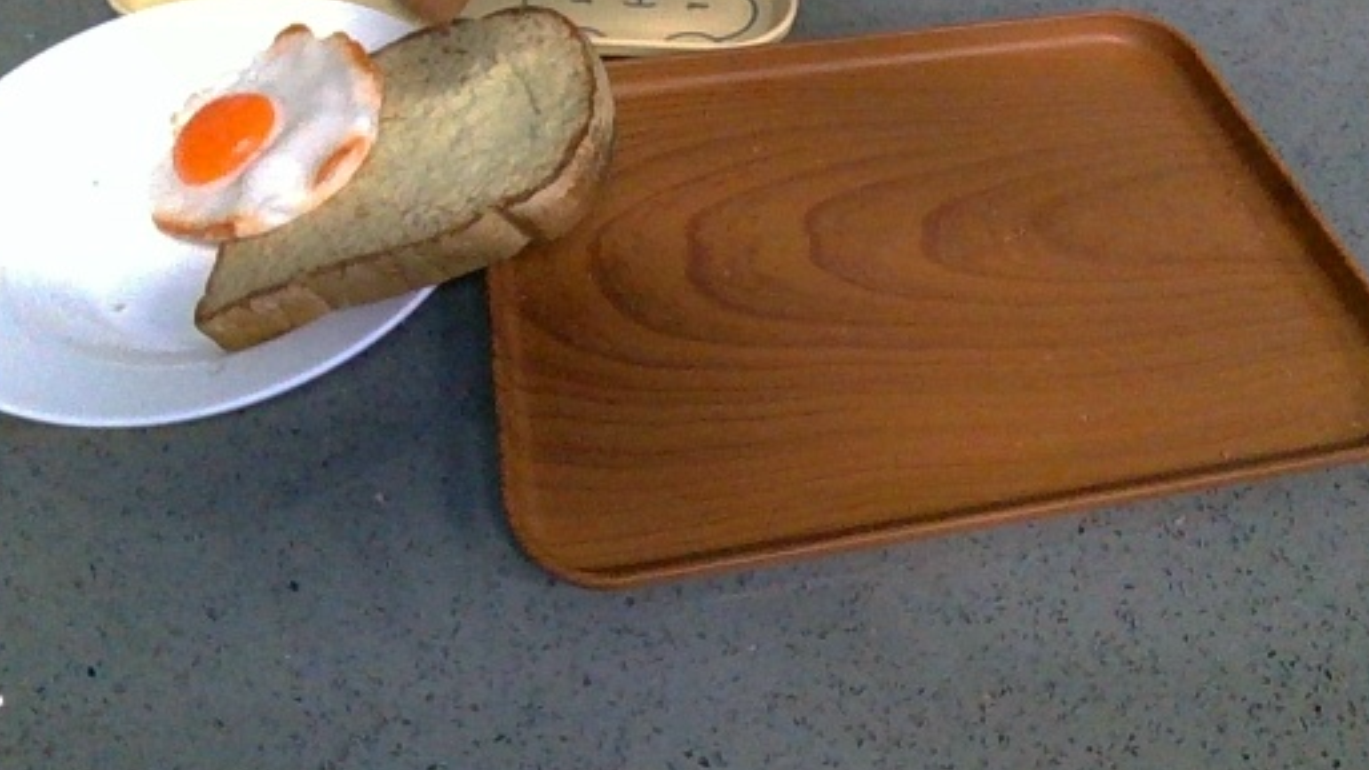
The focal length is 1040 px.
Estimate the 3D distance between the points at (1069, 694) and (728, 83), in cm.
23.8
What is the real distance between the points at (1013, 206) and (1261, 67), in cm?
15.7
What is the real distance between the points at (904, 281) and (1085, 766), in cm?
17.5
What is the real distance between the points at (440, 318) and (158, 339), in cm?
9.4
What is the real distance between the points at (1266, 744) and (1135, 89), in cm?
27.5
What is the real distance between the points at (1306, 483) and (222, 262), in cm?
36.6
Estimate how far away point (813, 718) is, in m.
0.290
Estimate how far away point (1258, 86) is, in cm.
46.0
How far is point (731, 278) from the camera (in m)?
0.379
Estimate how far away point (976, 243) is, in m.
0.393
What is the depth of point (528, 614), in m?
0.304
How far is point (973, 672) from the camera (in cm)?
29.8
